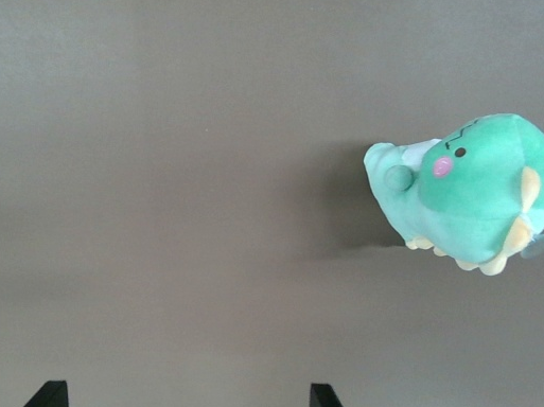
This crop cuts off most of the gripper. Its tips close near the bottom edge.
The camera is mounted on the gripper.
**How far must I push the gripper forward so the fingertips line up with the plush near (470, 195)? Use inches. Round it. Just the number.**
7

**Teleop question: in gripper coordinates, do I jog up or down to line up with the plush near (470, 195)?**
up

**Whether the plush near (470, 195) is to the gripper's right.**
Yes

